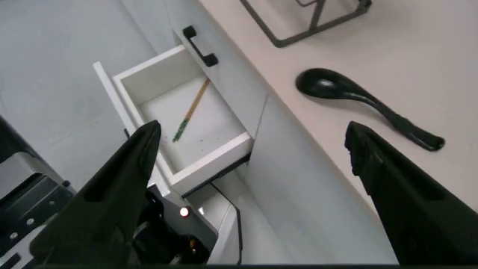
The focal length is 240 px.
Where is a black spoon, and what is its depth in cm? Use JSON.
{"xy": [357, 95], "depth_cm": 24.8}
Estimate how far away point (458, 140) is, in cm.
26.1
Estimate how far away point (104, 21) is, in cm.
126.7
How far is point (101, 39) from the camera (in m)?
1.233
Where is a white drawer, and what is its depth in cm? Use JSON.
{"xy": [128, 82], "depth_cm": 63.0}
